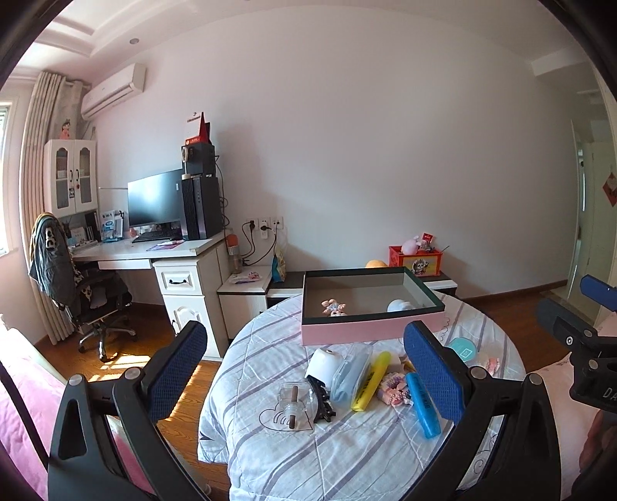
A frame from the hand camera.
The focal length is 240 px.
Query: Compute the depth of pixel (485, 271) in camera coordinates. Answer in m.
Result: 1.599m
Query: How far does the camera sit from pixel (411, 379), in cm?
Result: 26.3cm
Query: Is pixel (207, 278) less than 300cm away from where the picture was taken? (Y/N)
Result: Y
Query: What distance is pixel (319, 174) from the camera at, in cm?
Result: 149.1cm
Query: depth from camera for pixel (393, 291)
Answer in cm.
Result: 59.2cm
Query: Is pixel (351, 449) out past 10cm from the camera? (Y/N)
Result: Y
